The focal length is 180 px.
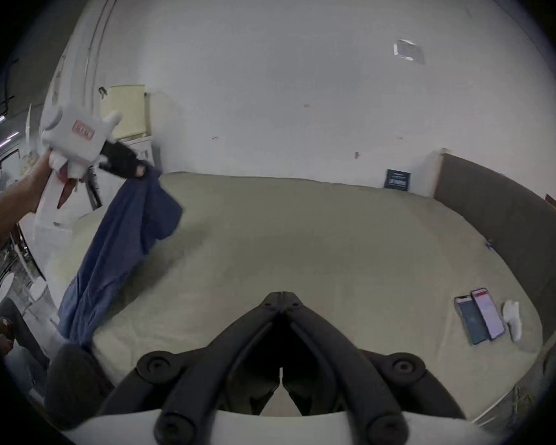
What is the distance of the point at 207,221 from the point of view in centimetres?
60.1

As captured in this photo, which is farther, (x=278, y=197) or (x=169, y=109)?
(x=169, y=109)

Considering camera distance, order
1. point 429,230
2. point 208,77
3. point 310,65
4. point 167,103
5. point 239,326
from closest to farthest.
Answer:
1. point 239,326
2. point 429,230
3. point 310,65
4. point 208,77
5. point 167,103

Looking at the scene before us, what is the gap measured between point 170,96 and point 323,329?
171.3cm

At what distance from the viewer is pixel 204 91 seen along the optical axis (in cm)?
98.8

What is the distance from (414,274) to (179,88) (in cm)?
176.2

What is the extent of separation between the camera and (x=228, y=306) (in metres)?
0.319

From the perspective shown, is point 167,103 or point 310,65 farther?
point 167,103

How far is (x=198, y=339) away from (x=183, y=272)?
185mm

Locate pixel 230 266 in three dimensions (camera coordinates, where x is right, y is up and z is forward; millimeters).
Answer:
(-117, -108, 416)

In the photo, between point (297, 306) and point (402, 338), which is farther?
point (402, 338)

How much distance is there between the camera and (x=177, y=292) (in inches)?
13.20

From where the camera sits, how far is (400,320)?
266 millimetres

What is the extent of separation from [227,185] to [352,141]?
0.800 meters

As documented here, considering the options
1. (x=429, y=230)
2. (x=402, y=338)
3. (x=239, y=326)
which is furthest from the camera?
(x=429, y=230)

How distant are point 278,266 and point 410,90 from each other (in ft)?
4.121

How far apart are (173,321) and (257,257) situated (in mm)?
253

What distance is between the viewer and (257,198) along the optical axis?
796mm

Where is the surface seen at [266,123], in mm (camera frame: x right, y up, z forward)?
(-78, 632, 1029)

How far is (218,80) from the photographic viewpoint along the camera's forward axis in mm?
933

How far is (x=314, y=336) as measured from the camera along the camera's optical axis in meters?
0.066

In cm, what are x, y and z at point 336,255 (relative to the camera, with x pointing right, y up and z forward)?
(15.5, -8.8, 45.2)

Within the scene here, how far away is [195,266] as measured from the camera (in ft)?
1.337
